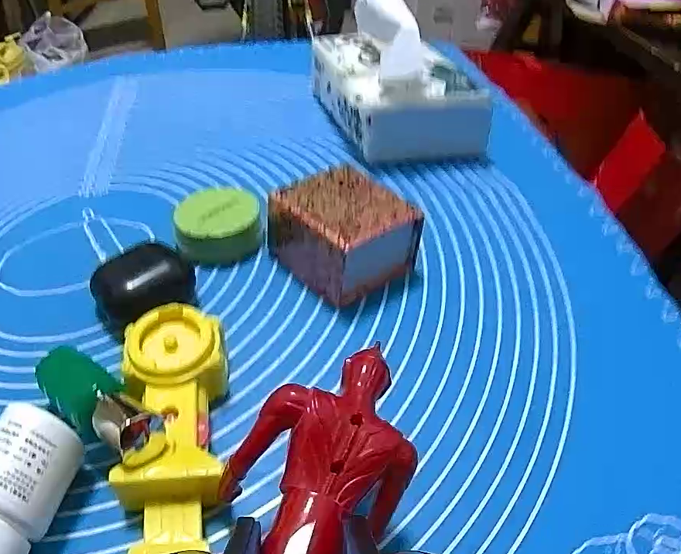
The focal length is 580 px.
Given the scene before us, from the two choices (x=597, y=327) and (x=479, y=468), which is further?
(x=597, y=327)

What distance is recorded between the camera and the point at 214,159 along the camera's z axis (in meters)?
0.394

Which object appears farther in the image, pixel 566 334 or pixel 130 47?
pixel 130 47

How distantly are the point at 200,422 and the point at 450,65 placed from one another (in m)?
0.316

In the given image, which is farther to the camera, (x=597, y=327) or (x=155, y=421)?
(x=597, y=327)

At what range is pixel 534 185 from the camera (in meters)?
0.388

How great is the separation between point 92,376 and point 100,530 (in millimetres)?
60

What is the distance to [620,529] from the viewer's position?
0.200 meters

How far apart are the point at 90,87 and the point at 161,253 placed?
327 mm

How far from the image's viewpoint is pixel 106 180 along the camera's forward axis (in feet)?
1.225

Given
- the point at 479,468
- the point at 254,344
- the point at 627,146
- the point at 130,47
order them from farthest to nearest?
the point at 130,47 > the point at 627,146 > the point at 254,344 > the point at 479,468

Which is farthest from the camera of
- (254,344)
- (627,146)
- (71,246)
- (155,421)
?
(627,146)

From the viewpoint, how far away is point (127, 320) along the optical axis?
0.856 ft

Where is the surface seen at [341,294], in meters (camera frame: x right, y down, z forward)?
(0.001, 0.008, 0.277)

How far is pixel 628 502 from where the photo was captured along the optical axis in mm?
210

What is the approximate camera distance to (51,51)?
1551 mm

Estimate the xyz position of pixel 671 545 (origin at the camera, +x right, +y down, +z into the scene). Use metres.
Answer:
(0.141, 0.103, 0.194)

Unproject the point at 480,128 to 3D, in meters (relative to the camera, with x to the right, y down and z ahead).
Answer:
(0.098, -0.107, 0.391)

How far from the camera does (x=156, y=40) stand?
1.857 meters

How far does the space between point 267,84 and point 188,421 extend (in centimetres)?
36.7

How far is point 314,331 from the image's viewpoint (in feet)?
0.895

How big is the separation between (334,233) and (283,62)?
1.104 feet

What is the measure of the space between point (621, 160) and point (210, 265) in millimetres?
749
